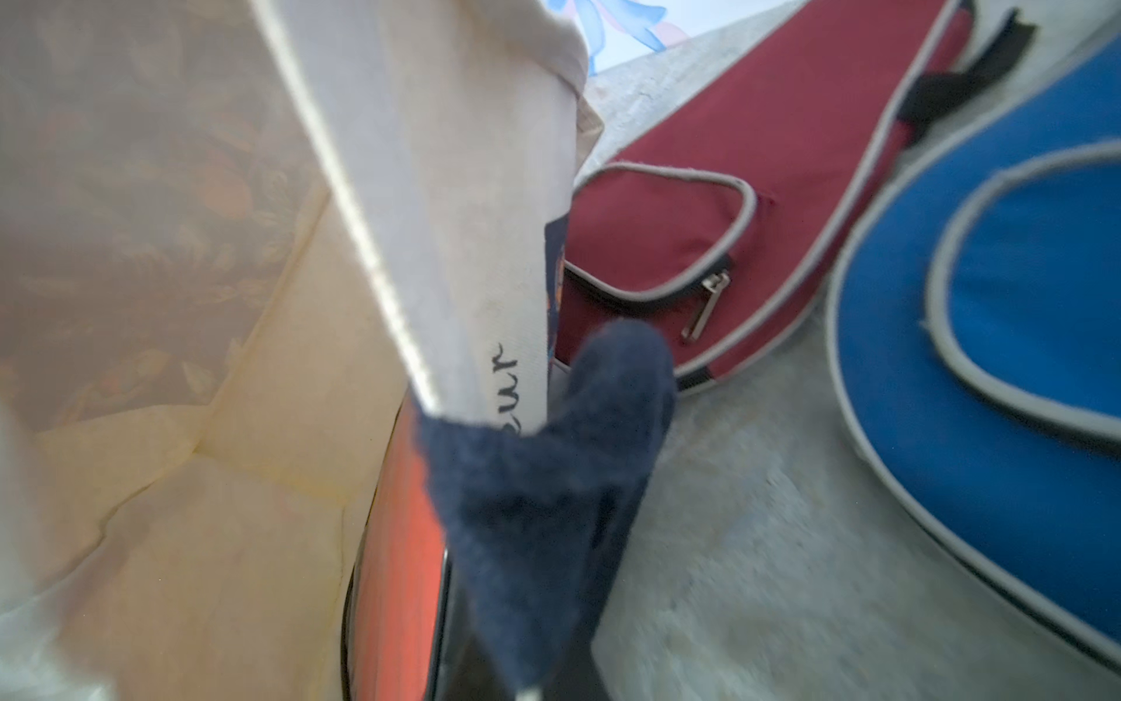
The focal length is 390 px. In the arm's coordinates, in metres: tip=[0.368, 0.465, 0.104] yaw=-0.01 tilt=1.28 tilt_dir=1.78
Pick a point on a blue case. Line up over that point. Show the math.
Blue case: at (1001, 304)
Where the gripper would land: (674, 632)
Error right in the picture ≈ 0.121 m
Error up in the picture ≈ 0.056 m
Picture right, in the arm's axes = (cos(yaw), sin(yaw)) = (cos(-0.01), sin(-0.01)) = (1.000, -0.010)
Picture up, in the arm's axes = (-sin(yaw), cos(yaw)) = (0.010, 1.000)
Move = error right × picture right + error up × picture up = 0.121 × (1.000, -0.010) + 0.056 × (0.010, 1.000) = (0.122, 0.055) m
New position = tip + move = (0.368, 0.465) + (0.122, 0.055) = (0.490, 0.520) m
Length of the move = √(0.122² + 0.055²) = 0.134 m
Lined up before the move (within 0.02 m)? 0.134 ≥ 0.02, so no
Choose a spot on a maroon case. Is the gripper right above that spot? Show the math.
Maroon case: at (728, 183)
Where the gripper would land: (674, 632)
Error right in the picture ≈ 0.082 m
Error up in the picture ≈ 0.150 m
Picture right, in the arm's axes = (cos(yaw), sin(yaw)) = (cos(-0.01), sin(-0.01)) = (1.000, -0.010)
Picture up, in the arm's axes = (-sin(yaw), cos(yaw)) = (0.010, 1.000)
Move = error right × picture right + error up × picture up = 0.082 × (1.000, -0.010) + 0.150 × (0.010, 1.000) = (0.084, 0.149) m
New position = tip + move = (0.368, 0.465) + (0.084, 0.149) = (0.452, 0.614) m
Length of the move = √(0.084² + 0.149²) = 0.171 m
Lined up (within 0.02 m)? 0.171 ≥ 0.02, so no
